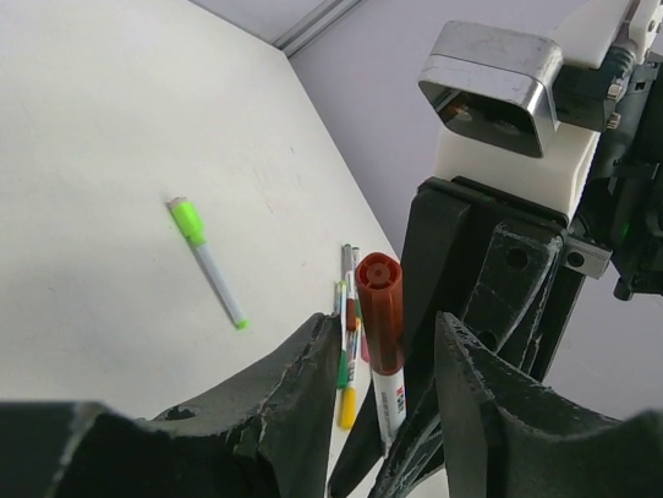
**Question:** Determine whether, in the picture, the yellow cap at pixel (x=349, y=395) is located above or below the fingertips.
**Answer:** Below

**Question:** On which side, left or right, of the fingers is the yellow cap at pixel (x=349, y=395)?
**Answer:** left

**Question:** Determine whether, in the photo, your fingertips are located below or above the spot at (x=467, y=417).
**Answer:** Above

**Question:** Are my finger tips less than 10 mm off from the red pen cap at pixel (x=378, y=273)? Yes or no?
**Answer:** No

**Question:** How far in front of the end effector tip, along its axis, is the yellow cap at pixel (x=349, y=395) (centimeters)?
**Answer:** 11.0

